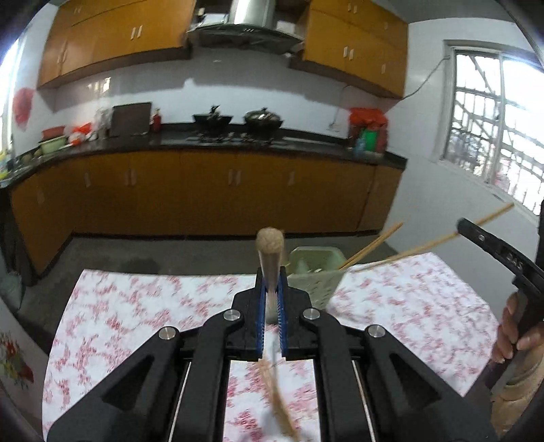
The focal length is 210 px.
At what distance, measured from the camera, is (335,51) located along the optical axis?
1254 mm

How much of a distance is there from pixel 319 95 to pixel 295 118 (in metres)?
0.360

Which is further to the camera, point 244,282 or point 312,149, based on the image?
point 312,149

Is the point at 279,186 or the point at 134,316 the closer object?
the point at 134,316

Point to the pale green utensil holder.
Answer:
[314, 272]

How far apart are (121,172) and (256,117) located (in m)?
1.082

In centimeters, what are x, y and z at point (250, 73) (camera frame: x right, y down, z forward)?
(-19.2, -133.3, 154.8)

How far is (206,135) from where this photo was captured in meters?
1.463

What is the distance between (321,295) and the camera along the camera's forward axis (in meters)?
0.370

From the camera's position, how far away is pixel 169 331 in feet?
0.208

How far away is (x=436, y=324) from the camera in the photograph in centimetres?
37.4

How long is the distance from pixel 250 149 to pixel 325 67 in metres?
0.990

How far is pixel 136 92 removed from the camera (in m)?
1.359

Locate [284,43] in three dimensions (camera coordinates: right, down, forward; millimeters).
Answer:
(105, -1386, 1199)

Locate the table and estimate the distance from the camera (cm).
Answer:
[408,306], 44.6 cm

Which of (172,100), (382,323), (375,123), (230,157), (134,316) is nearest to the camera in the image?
(134,316)

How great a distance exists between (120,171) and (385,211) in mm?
2394

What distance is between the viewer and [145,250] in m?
1.403

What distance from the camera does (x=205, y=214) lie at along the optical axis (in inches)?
59.65
